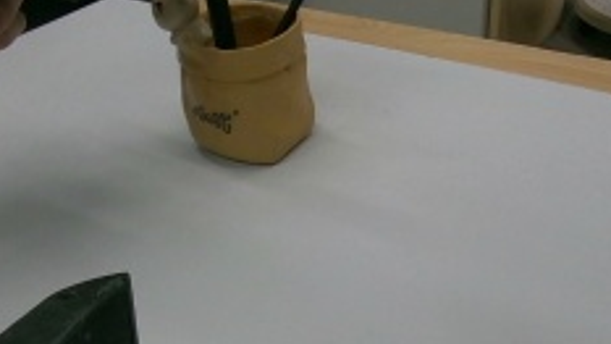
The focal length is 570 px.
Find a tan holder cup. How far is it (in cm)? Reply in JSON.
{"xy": [245, 82], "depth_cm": 32.5}
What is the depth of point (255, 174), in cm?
35.6
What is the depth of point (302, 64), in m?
0.347
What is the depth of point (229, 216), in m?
0.327
